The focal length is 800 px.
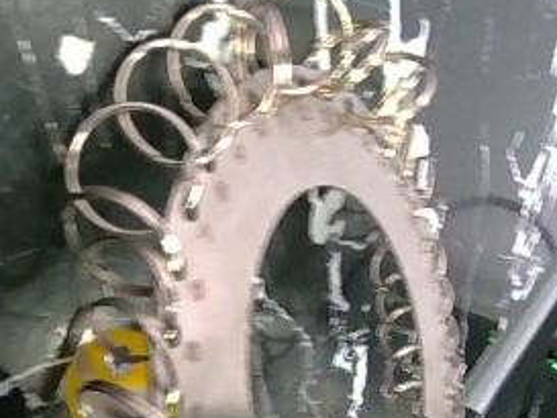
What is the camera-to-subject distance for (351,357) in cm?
26.1

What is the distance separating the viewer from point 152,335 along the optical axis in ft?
0.428

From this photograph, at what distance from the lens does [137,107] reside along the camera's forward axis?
0.479 feet

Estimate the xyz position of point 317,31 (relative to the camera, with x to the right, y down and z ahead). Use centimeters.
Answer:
(0.9, -4.0, 18.9)

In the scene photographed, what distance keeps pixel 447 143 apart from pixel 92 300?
0.521 feet

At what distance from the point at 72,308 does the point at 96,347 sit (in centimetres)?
1.2

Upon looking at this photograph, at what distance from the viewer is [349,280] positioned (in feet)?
0.795

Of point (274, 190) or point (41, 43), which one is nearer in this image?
point (41, 43)

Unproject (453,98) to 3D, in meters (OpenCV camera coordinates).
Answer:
(0.056, -0.035, 0.267)

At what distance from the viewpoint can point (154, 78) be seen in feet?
0.486

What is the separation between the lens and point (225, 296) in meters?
0.137

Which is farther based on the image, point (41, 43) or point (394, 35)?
point (394, 35)

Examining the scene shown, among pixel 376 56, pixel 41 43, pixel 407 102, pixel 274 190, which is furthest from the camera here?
pixel 407 102

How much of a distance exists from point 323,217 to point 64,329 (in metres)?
0.089

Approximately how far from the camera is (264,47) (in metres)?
0.172

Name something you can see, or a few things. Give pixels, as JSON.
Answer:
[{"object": "keyring", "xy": [207, 337]}]

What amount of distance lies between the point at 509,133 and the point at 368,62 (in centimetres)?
13.1

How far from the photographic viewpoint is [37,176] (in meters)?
0.131
